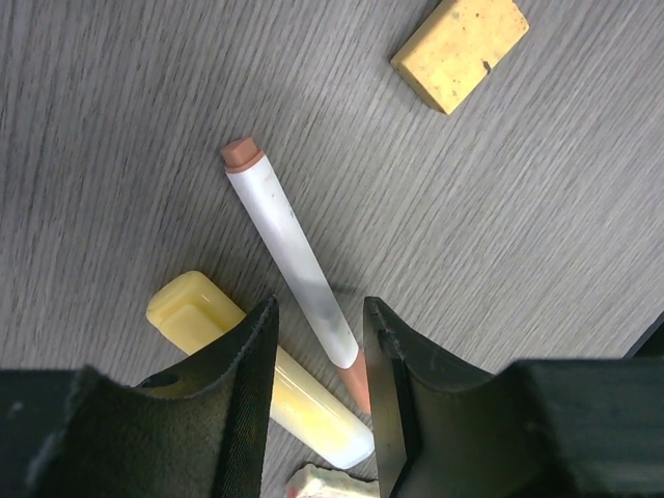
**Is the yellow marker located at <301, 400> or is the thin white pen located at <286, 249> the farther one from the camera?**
yellow marker

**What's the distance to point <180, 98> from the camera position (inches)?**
4.5

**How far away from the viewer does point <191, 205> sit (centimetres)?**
13.0

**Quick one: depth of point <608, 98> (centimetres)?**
14.0

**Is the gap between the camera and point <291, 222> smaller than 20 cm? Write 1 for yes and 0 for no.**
1

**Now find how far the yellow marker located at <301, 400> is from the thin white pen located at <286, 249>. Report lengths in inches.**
2.4

